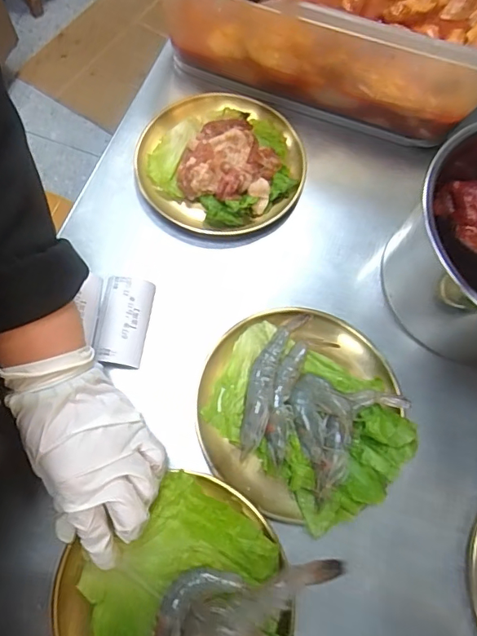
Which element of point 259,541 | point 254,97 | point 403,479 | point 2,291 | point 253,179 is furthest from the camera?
point 254,97

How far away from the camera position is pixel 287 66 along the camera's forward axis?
0.461 m

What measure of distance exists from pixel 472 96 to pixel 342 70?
11.7cm

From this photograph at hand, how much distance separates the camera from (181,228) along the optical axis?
1.469 feet

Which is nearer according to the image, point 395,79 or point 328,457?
point 328,457

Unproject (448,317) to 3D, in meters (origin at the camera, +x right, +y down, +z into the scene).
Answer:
(0.178, -0.002, 0.430)

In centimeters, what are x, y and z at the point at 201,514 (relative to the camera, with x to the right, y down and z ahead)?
(-2.9, 14.7, 36.9)

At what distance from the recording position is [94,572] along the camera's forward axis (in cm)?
35.0

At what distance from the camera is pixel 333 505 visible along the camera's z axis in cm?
37.6

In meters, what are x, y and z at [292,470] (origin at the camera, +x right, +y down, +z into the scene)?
(0.040, 0.117, 0.385)

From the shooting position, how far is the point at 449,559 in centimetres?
39.2

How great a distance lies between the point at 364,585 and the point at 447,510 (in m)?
0.086

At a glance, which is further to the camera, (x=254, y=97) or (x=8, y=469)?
(x=254, y=97)

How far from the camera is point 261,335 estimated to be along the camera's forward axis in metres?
0.416

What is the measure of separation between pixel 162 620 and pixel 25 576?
0.105 metres

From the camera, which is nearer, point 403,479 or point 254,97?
point 403,479

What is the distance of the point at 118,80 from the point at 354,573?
151.7 centimetres

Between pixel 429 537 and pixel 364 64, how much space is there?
0.401 metres

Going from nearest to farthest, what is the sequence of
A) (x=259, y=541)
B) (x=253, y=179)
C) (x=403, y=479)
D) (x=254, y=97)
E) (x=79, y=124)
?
(x=259, y=541) < (x=403, y=479) < (x=253, y=179) < (x=254, y=97) < (x=79, y=124)

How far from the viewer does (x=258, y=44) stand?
45.3 centimetres

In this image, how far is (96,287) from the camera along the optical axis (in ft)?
1.404

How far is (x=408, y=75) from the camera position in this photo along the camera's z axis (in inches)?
17.23

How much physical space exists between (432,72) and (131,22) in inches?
56.66
